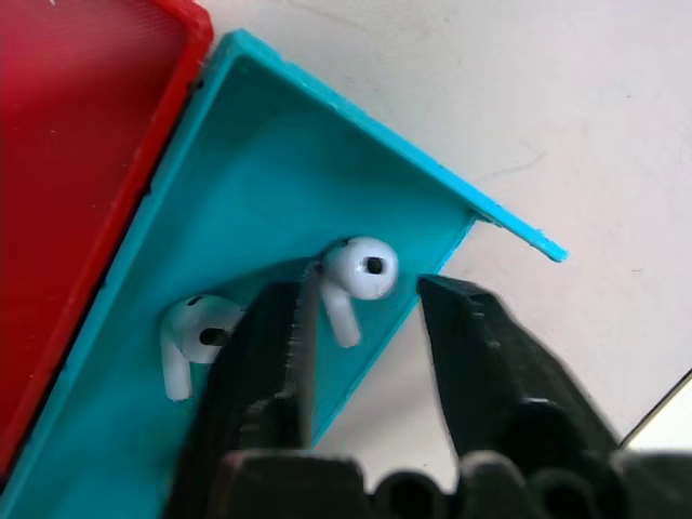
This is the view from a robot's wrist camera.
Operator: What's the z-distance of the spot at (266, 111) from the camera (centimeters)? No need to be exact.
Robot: 9
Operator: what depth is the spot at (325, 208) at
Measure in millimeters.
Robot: 100
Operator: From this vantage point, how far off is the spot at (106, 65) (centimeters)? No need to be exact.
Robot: 8
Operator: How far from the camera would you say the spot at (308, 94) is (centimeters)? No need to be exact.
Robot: 8
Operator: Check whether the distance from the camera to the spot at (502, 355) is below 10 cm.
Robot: Yes.
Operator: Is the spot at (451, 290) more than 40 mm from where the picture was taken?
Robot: Yes.
